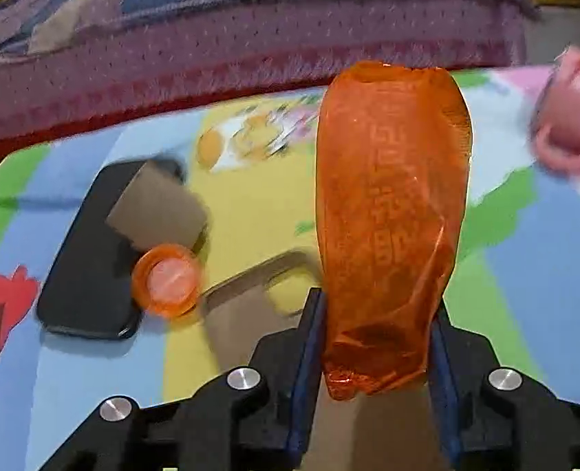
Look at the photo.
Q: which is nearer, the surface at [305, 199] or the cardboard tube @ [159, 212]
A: the cardboard tube @ [159, 212]
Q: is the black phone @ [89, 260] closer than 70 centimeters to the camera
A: yes
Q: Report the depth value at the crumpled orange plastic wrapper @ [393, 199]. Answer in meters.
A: 0.100 meters
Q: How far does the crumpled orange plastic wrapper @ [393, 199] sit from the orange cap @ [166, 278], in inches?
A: 6.9 inches
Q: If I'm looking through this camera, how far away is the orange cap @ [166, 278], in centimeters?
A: 24.1 centimeters
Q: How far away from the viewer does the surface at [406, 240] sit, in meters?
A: 0.100 meters
